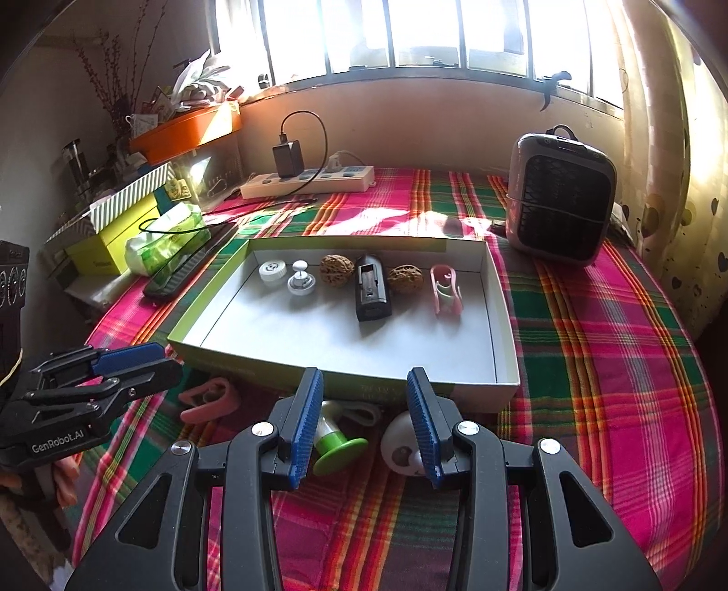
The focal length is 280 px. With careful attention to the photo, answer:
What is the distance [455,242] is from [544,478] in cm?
21.1

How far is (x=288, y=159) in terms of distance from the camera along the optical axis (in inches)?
17.39

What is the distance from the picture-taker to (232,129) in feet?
1.59

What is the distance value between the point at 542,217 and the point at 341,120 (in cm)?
46.5

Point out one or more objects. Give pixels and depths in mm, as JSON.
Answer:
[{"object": "pink clip", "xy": [446, 289], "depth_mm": 220}, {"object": "small heater", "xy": [560, 200], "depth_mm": 205}, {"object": "orange planter", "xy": [187, 130], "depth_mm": 389}, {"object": "shallow white box", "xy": [505, 318], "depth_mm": 165}, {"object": "knob", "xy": [300, 282], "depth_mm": 241}, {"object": "white cap", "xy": [272, 272], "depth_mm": 254}]

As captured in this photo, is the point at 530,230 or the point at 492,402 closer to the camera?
the point at 492,402

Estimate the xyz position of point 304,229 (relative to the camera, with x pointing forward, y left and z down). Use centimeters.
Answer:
(34.6, 7.3, -9.7)

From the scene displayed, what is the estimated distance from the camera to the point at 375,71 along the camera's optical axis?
1.346 feet

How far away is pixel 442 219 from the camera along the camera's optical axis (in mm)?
332

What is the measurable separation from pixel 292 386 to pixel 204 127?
548mm

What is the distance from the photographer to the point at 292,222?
0.37 m

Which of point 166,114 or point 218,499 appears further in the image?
point 166,114

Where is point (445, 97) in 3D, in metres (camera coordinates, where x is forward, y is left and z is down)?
(0.411, -0.160, -0.397)

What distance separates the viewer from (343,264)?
0.778 ft

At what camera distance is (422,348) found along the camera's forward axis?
0.645 ft

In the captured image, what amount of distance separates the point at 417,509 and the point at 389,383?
74 millimetres

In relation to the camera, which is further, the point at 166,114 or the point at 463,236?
the point at 166,114

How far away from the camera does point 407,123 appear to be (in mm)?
470
